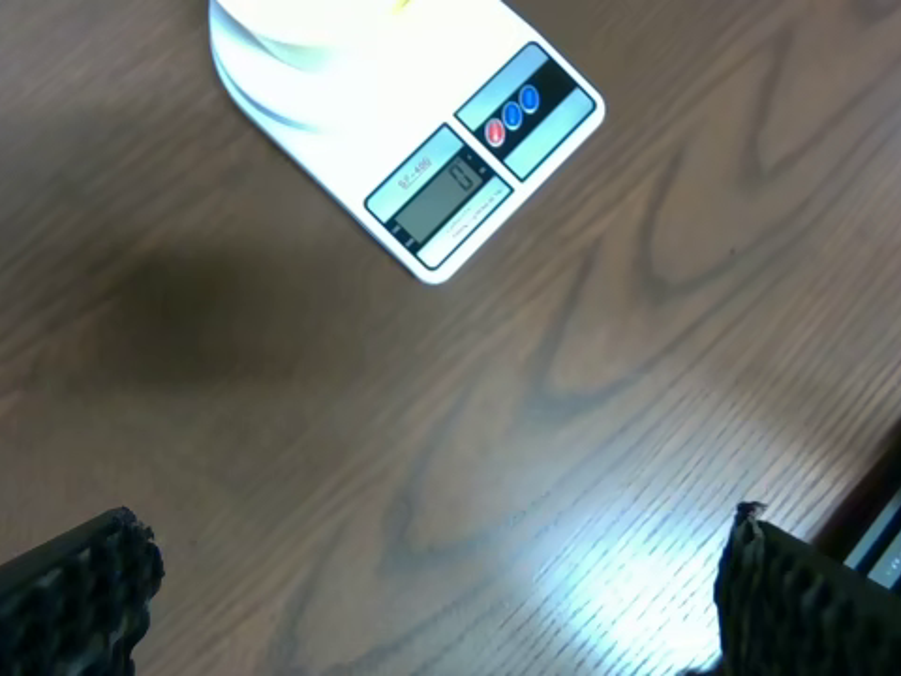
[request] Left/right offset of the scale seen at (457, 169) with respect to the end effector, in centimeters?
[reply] 0.8 right
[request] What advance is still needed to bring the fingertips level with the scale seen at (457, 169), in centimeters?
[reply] 27.8
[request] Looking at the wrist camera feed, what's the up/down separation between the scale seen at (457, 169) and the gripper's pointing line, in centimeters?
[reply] 0.6 up
